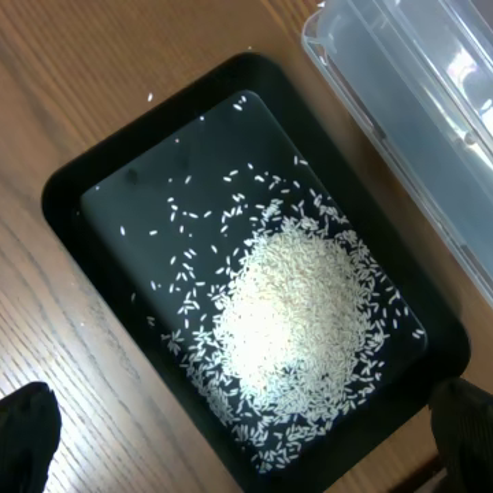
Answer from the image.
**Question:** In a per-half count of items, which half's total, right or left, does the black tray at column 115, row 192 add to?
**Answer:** left

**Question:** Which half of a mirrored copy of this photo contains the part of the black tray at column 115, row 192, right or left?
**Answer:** right

